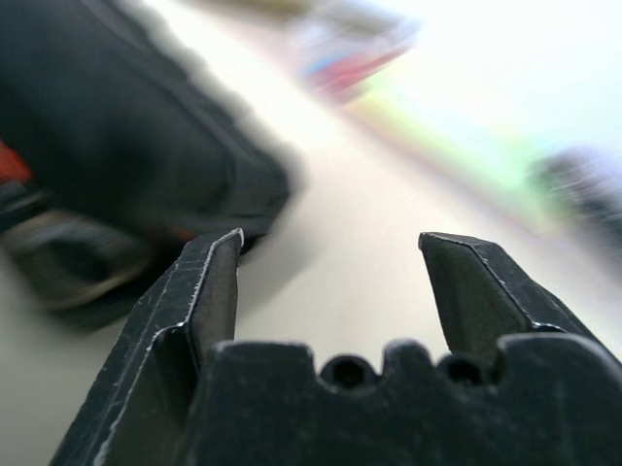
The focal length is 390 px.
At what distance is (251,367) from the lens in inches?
2.30

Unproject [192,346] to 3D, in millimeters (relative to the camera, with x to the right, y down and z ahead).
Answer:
(-18, 18, 61)

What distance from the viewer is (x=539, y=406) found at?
5.3cm

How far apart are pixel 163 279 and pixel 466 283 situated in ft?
0.20

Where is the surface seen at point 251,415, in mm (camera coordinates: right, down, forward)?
(-8, 25, 52)

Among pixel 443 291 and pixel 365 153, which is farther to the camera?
pixel 365 153

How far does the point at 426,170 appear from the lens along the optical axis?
41.4cm

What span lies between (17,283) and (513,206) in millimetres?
445

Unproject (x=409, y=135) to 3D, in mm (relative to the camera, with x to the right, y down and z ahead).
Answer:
(117, -109, 440)

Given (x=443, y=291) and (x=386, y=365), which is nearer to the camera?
(x=386, y=365)

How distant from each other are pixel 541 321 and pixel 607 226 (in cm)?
47.1

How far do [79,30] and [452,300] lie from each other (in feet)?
0.61

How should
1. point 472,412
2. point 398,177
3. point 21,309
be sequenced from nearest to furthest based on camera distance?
point 472,412 → point 21,309 → point 398,177

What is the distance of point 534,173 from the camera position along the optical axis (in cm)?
48.5

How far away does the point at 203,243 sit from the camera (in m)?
0.08

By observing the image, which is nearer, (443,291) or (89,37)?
(443,291)

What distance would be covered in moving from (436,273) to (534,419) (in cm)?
5.0

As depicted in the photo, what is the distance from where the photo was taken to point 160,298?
0.216 feet

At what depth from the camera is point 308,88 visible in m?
0.43

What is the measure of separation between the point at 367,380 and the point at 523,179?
497 mm

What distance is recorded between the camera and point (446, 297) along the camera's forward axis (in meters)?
0.09

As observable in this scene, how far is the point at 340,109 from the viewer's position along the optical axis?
0.42m

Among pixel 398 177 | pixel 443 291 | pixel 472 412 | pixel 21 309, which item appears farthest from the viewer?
pixel 398 177
